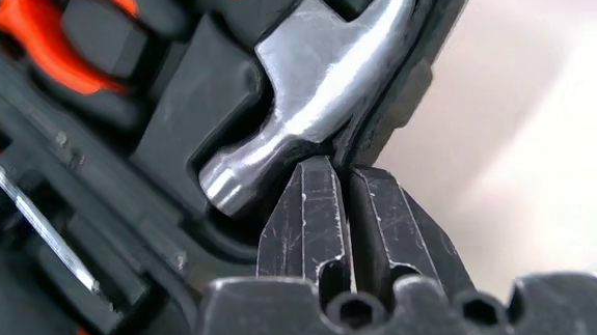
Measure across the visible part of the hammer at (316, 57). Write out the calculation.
Physical size ≈ 3.1 cm
Edge pixels: (280, 23), (362, 101)
Size in pixels = √((362 - 280)² + (101 - 23)²) = 113 px
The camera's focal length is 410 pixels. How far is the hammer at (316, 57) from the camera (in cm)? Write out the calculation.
Distance from the camera = focal length · physical size / size in pixels = 410 · 3.1 / 113 = 11.2 cm
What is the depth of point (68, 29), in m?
0.16
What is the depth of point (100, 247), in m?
0.14
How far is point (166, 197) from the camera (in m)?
0.14
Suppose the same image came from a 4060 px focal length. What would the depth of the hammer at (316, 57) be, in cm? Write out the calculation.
Distance from the camera = focal length · physical size / size in pixels = 4060 · 3.1 / 113 = 111.4 cm
